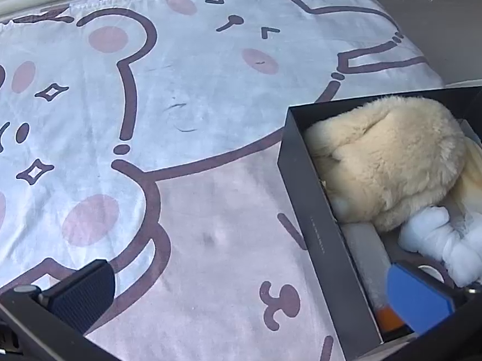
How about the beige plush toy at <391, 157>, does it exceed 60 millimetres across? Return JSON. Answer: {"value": true}
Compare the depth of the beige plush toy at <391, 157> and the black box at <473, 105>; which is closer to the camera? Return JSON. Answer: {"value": "beige plush toy"}
